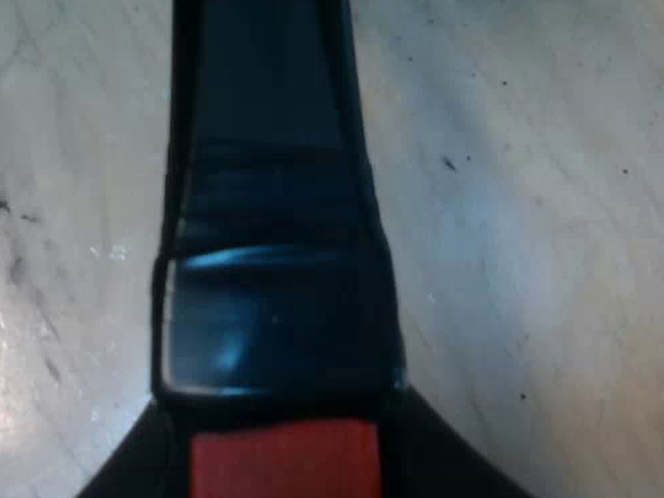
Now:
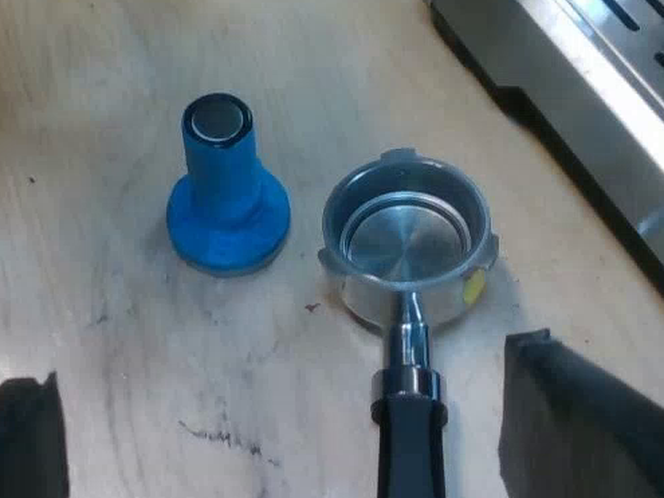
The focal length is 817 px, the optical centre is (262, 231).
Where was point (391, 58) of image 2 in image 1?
out of view
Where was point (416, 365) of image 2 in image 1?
hidden
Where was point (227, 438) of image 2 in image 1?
out of view
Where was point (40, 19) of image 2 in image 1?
out of view
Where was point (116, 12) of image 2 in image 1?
out of view
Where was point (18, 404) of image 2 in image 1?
on the gripper
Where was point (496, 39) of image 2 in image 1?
out of view
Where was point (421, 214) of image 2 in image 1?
out of view
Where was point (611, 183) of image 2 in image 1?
out of view
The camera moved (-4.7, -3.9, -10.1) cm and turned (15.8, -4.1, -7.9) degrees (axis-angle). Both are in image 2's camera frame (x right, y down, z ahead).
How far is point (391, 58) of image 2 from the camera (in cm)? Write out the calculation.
Match in image 1: out of view, so can't triangulate
Depth: about 38.7 cm
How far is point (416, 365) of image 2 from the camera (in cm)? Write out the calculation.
Match in image 1: hidden, so can't triangulate
Depth: about 28.3 cm
